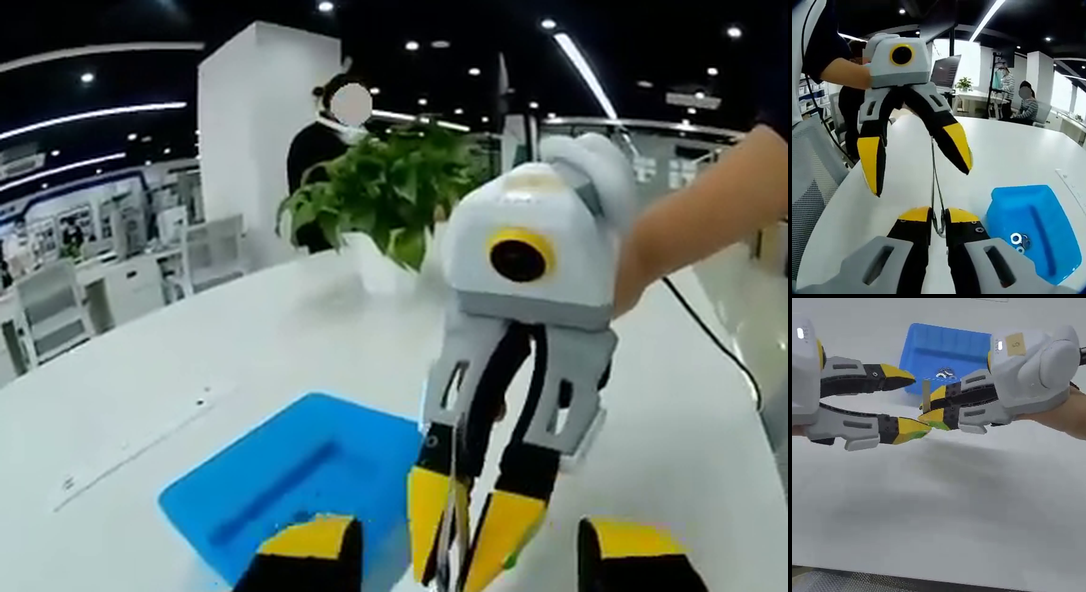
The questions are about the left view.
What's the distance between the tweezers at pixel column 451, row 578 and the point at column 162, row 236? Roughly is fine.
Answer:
3831 mm
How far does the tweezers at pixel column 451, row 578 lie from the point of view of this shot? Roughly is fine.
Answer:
127 mm
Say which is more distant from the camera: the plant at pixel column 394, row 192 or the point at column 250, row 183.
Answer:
The point at column 250, row 183
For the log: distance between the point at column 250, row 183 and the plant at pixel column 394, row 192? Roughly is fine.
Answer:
2848 mm
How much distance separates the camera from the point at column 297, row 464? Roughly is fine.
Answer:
306 mm
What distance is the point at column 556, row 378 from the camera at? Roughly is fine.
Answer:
160 mm
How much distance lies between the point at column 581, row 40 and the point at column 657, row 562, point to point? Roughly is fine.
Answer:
4886 mm
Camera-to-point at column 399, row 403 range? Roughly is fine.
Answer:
398 mm
